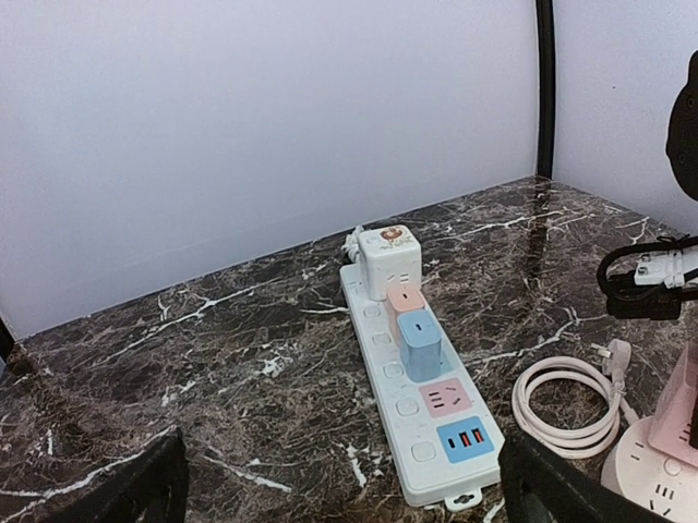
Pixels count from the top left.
Query: Measure how far point (411,201) and point (356,55) are from each other. Use cm. Just the number.
Result: 29
Query: Looking at this photo, would you say point (113,428) is nearer to the camera than point (356,55)? (Y/N)
Result: Y
Query: I'm trying to tell which is farther from the camera, point (317,501) or point (458,260).
Result: point (458,260)
